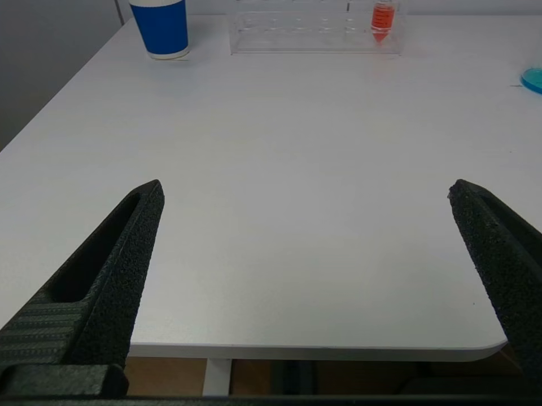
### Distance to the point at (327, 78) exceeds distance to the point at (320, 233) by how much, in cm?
18.9 cm

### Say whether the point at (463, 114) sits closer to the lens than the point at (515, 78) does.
yes

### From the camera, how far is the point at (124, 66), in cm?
50.8 cm

